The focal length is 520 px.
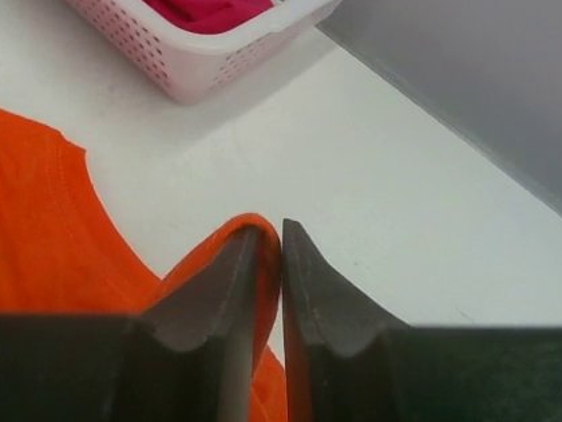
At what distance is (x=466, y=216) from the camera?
40.9 centimetres

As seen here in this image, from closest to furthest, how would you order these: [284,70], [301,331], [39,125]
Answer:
[301,331], [39,125], [284,70]

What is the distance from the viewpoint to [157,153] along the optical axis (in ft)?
1.23

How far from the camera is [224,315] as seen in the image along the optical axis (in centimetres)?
8.3

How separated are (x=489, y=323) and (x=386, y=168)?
0.443 ft

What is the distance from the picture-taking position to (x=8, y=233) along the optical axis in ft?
1.03

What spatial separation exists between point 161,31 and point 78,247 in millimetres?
141

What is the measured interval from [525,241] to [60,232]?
1.110ft

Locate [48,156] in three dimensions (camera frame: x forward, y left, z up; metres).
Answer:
(0.342, 0.155, 0.037)

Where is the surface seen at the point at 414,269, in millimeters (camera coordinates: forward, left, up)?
(377, -95, -41)

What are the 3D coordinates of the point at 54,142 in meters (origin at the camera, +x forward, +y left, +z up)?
(0.347, 0.154, 0.046)

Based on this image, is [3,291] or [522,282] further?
[522,282]

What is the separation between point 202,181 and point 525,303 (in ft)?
0.81

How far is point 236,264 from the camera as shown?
10.9 centimetres

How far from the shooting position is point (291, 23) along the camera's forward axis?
0.32 meters

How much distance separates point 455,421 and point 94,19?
1.382 ft

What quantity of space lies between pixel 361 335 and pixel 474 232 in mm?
356

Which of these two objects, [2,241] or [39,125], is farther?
[39,125]

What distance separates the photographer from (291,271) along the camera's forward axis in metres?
0.11

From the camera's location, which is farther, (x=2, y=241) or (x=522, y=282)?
(x=522, y=282)

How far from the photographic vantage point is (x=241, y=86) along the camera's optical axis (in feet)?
1.38

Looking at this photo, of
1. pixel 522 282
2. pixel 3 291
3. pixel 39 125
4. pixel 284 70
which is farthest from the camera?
pixel 284 70

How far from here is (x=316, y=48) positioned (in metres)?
0.46
